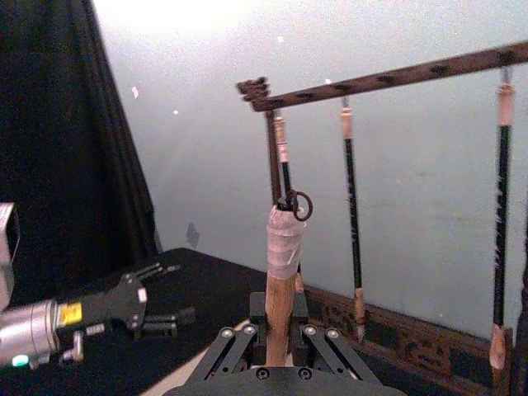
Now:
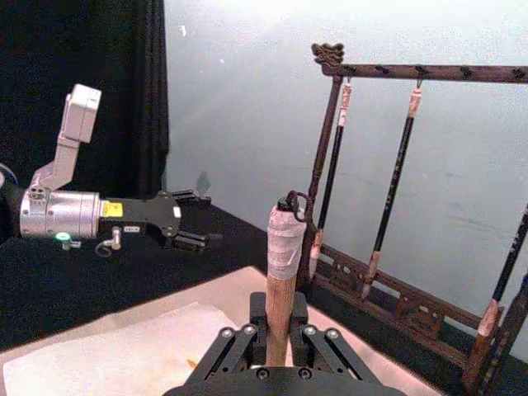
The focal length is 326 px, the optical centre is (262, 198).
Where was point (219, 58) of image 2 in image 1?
[172, 110]
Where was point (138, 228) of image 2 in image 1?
[102, 326]
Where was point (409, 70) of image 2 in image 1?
[332, 89]
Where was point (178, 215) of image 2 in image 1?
[143, 299]
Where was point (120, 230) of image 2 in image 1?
[81, 335]
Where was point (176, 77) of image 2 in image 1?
[140, 138]
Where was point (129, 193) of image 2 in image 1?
[126, 261]
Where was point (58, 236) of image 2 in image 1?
[14, 361]
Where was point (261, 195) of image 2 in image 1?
[249, 235]
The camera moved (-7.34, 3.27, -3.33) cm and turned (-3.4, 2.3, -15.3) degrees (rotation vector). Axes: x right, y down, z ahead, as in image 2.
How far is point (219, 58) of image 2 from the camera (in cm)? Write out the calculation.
Same point in image 1: (172, 110)
Lens distortion: small
Without the rotation = (172, 110) rotated by (3.4, -2.3, 15.3) degrees = (186, 65)
Parallax in x = 186 - 219 = -33 px
Pixels from centre = 186 - 262 = -76 px
Depth = (focal length * move right - pixels from centre * move ahead) / parallax = (326 * (-7.34) - (-76) * (-3.33)) / (-33) = (-2392.84 - 253.08) / (-33) = -2645.92 / (-33) = 80.2 cm
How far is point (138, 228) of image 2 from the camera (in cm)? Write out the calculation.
Same point in image 1: (102, 326)
Lens distortion: small
Without the rotation = (102, 326) rotated by (3.4, -2.3, 15.3) degrees = (63, 259)
Parallax in x = 63 - 138 = -75 px
Pixels from centre = 63 - 262 = -199 px
Depth = (focal length * move right - pixels from centre * move ahead) / parallax = (326 * (-7.34) - (-199) * (-3.33)) / (-75) = (-2392.84 - 662.67) / (-75) = -3055.51 / (-75) = 40.7 cm
